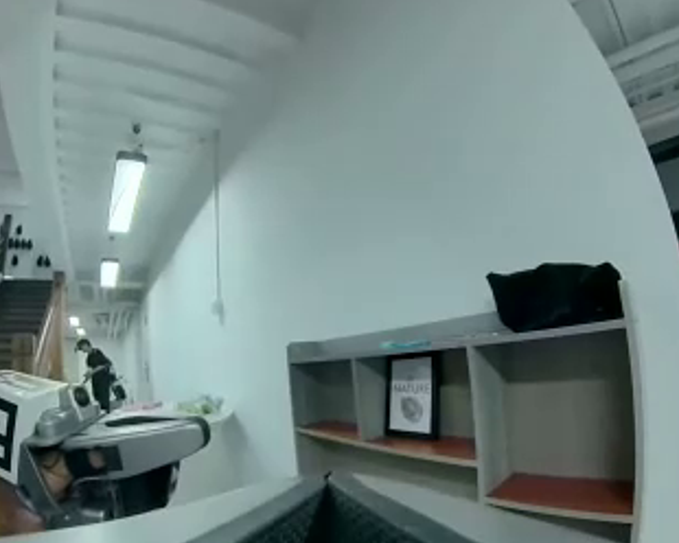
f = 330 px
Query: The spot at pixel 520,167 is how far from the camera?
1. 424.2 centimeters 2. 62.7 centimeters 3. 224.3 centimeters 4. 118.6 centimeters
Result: 2. 62.7 centimeters
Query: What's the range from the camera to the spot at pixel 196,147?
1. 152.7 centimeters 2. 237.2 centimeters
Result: 2. 237.2 centimeters
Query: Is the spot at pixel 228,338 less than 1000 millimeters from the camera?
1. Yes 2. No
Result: 2. No
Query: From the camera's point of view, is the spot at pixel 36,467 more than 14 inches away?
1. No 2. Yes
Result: 1. No
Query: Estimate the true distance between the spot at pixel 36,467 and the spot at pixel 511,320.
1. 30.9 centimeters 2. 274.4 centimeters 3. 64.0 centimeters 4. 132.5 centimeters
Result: 3. 64.0 centimeters
